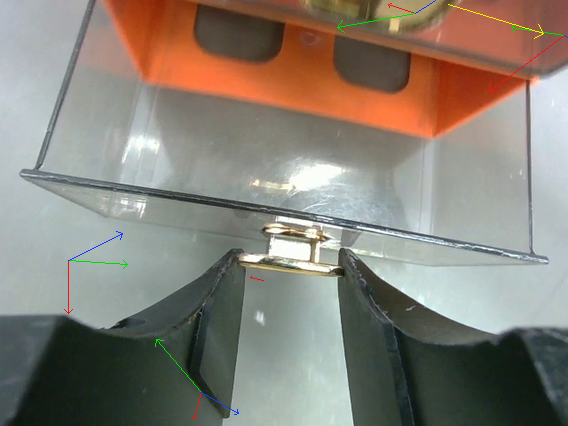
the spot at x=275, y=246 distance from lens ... 5.0 inches.
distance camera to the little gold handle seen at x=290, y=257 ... 5.0 inches.
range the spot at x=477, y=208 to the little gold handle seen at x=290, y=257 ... 4.0 inches.
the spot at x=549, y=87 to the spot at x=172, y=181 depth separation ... 1.9 inches.
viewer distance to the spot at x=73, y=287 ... 6.4 inches.
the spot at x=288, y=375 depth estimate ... 6.8 inches.
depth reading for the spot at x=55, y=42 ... 6.9 inches.
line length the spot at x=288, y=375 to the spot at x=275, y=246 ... 3.3 inches.
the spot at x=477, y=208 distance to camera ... 6.7 inches.
